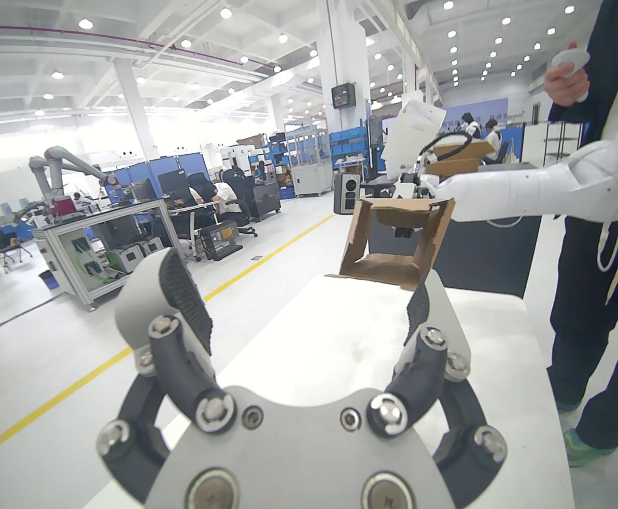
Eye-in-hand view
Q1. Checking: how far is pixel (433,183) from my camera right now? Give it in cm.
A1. Roughly 40.6 cm.

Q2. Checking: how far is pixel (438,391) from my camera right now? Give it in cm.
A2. Roughly 6.8 cm.

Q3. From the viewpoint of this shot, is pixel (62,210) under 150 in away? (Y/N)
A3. Y.

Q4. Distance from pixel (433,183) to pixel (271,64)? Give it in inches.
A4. Roughly 332.1 in.

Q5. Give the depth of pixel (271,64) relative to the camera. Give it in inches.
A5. Roughly 260.1 in.

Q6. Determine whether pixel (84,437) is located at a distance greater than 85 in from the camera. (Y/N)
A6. N.

